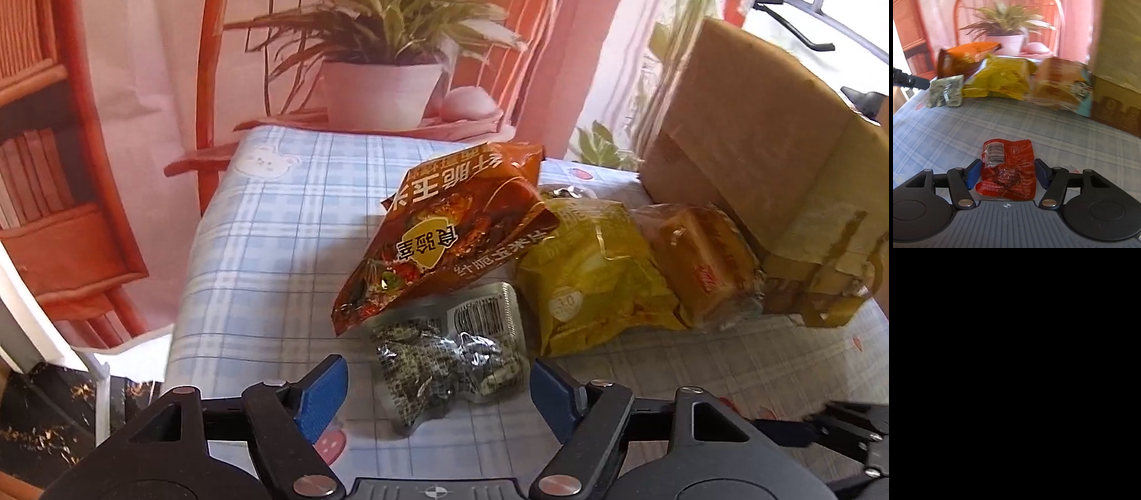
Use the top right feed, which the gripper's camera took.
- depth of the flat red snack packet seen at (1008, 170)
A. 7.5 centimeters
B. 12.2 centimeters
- B. 12.2 centimeters
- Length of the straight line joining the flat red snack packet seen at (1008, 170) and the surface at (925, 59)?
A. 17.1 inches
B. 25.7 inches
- B. 25.7 inches
